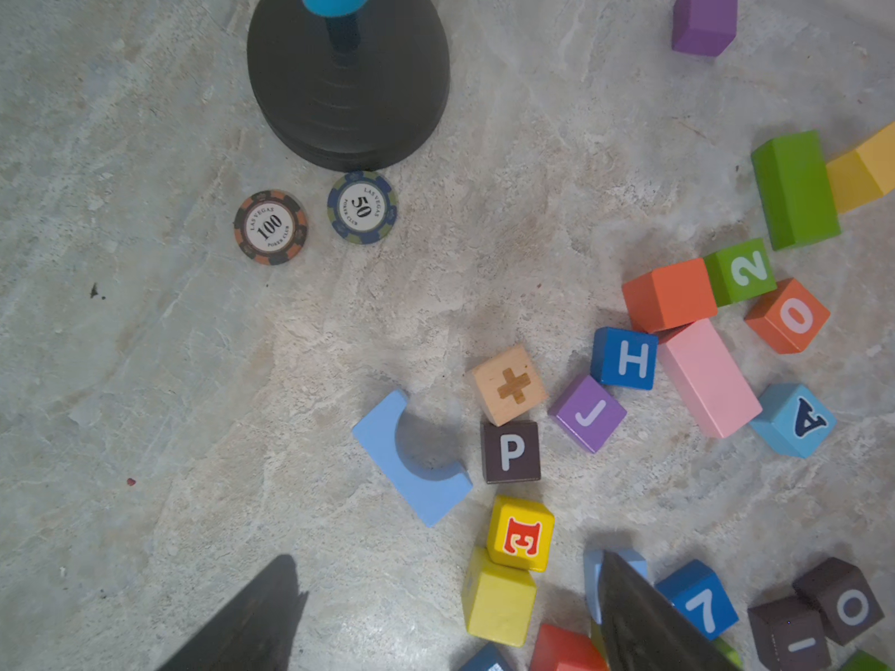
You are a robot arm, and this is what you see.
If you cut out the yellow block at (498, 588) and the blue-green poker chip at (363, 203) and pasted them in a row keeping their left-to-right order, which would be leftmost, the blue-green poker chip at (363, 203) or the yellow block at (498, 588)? the blue-green poker chip
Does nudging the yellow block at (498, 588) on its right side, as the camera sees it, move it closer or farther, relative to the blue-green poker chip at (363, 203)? closer
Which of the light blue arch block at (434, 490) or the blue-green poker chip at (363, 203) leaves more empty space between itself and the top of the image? the light blue arch block
